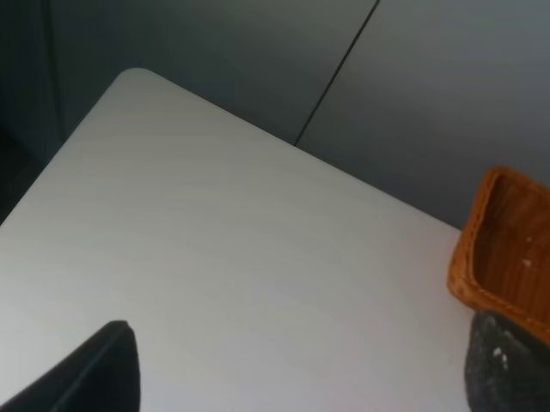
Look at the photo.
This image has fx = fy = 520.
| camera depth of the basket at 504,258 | 743 mm |
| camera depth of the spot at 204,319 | 575 mm |
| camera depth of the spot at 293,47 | 692 mm |
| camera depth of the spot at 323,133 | 805 mm |
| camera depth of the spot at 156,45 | 782 mm |
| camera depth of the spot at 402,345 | 638 mm |
